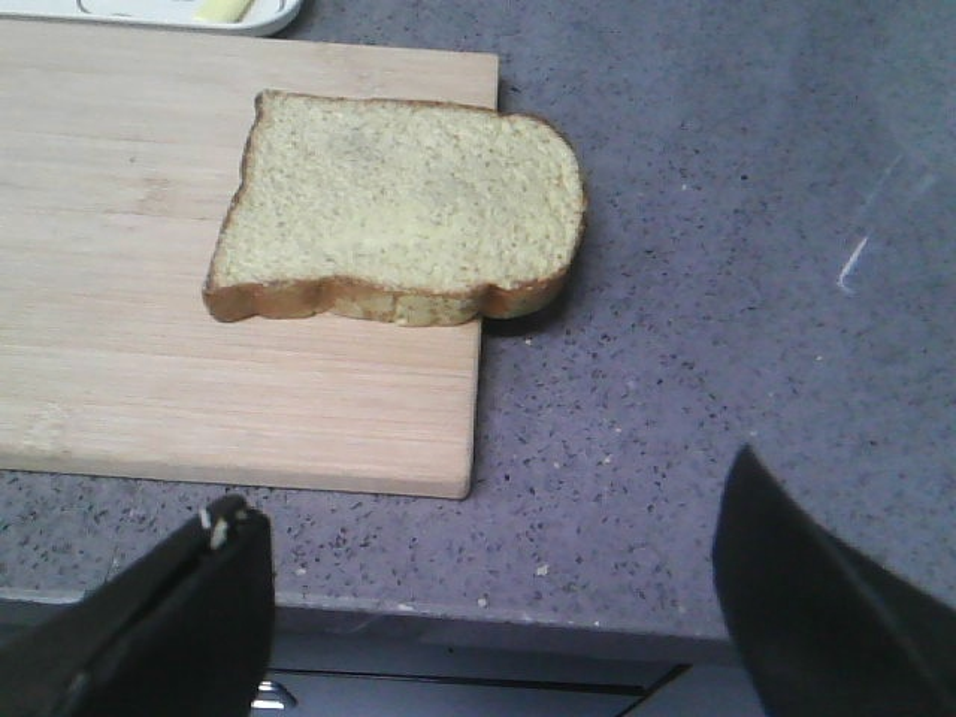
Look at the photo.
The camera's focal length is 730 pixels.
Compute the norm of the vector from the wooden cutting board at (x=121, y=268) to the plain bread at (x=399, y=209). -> My estimate is 0.112 meters.
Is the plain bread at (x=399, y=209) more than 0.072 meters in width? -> yes
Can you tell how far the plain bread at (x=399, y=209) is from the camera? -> Depth: 0.293 meters.
